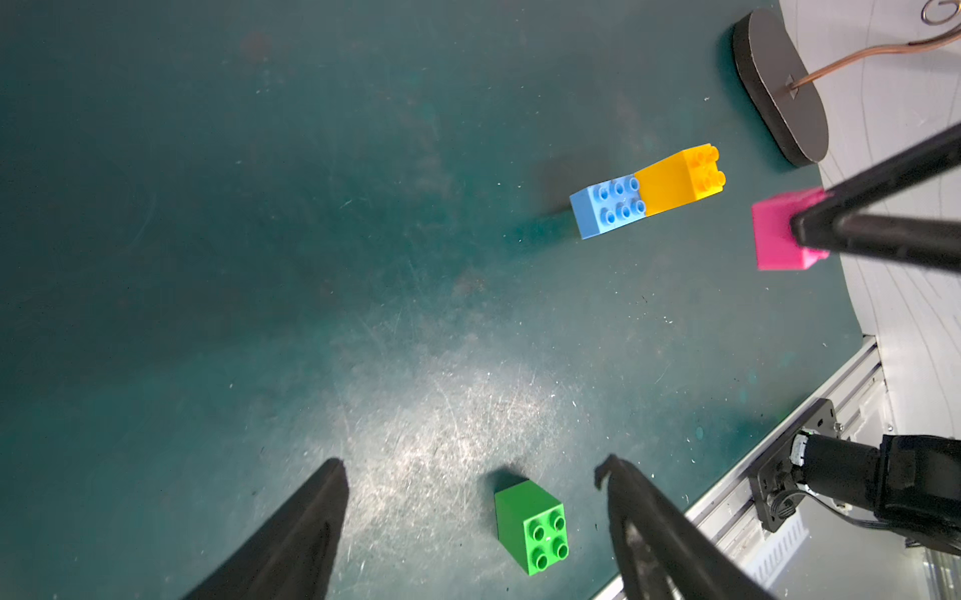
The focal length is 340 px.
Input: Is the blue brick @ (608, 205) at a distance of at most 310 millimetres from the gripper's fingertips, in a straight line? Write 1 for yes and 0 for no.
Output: 1
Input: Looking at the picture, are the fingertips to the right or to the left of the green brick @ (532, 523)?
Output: Left.
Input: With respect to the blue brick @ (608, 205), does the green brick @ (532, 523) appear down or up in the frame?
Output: Down.
